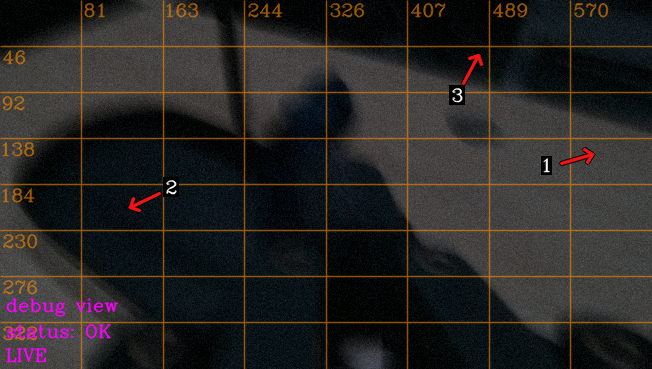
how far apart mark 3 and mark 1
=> Around 159.3 cm, point to point.
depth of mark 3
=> Roughly 184.0 cm.
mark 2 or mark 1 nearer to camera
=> Mark 2 sits closer.
